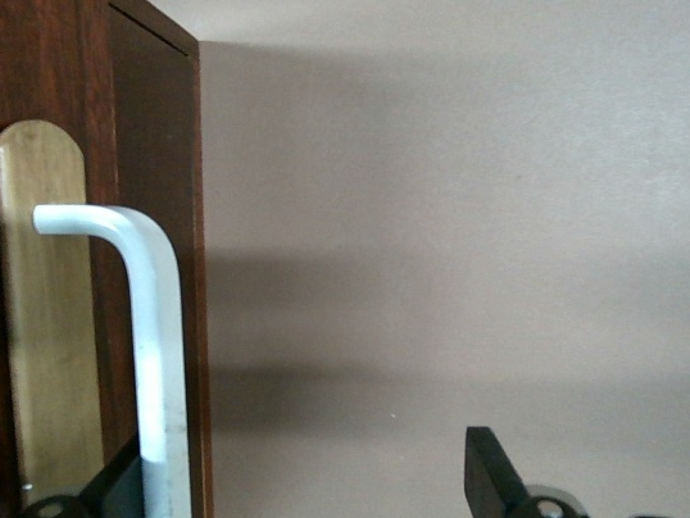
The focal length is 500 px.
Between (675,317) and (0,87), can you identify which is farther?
(675,317)

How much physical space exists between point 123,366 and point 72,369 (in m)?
0.028

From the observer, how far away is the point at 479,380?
10.40 inches

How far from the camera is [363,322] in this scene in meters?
0.272

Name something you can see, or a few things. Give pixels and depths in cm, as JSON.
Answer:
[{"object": "white handle", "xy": [157, 378], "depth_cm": 12.1}]

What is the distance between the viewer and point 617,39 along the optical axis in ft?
0.778

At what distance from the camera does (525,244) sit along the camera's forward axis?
0.253m

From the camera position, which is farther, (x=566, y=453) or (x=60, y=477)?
(x=566, y=453)

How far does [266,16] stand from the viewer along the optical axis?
10.34 inches

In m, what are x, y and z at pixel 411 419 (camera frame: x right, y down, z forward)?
(0.037, 0.089, 0.273)

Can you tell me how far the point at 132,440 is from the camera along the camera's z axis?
0.136 metres

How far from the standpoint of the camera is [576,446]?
25.9cm

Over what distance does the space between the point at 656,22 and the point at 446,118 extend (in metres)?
0.106

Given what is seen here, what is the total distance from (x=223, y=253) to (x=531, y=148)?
17.3cm

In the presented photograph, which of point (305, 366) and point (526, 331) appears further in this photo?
point (305, 366)

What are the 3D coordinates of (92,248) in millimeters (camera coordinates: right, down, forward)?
(-76, -3, 150)

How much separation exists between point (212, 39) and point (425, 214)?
148 mm

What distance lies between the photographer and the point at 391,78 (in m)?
0.256
